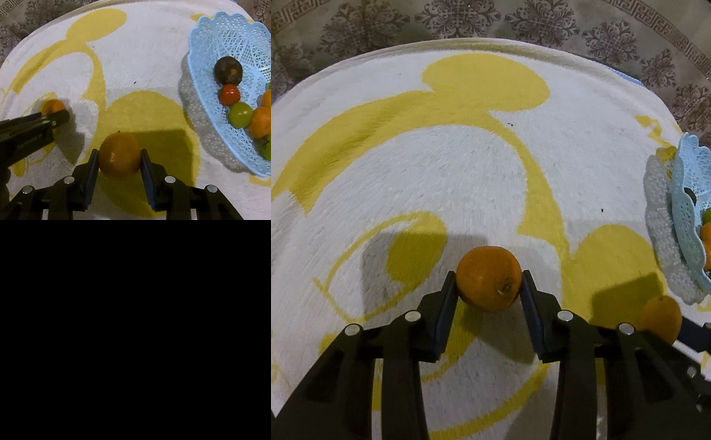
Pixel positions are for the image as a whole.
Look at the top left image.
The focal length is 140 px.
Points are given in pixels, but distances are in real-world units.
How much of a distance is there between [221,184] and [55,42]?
417mm

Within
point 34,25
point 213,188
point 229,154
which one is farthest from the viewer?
point 34,25

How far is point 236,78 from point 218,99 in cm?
3.9

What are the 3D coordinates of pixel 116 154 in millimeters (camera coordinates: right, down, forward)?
(-14, 34, 102)

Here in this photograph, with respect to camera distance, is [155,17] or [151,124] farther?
[155,17]

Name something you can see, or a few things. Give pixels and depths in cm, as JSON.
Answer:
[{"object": "blue basket", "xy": [223, 33], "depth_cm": 15.7}]

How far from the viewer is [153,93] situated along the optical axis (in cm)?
18.5

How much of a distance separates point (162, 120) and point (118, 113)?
0.058 meters

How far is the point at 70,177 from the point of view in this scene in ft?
0.241

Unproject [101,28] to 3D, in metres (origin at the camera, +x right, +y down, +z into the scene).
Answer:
(-0.067, -0.174, 0.259)

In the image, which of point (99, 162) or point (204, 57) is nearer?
point (99, 162)

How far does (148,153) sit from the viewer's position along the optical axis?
0.161 meters

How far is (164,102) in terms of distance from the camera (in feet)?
0.583

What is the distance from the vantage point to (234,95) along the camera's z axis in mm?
135

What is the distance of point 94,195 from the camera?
15.4 cm

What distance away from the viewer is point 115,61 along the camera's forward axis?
0.711 feet

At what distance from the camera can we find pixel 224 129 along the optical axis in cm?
12.0

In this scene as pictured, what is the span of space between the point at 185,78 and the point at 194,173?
11.9 centimetres
